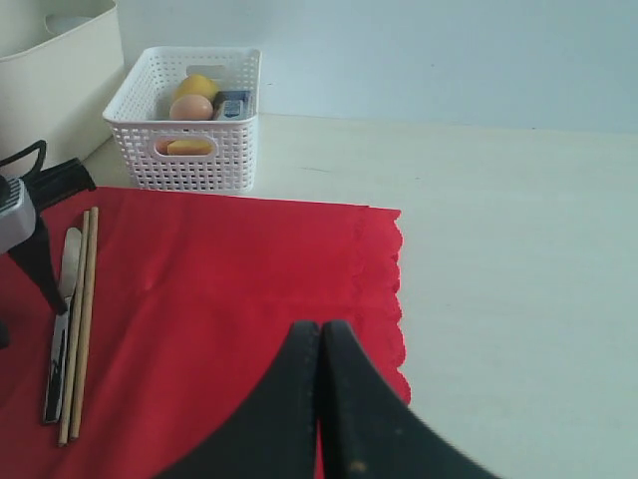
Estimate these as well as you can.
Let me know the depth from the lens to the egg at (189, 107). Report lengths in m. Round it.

about 0.58 meters

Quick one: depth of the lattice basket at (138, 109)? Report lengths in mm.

about 567 millimeters

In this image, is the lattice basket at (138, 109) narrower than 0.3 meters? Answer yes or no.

yes

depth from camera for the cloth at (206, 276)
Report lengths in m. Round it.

about 0.42 meters

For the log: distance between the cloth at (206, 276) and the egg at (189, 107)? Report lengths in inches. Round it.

about 10 inches

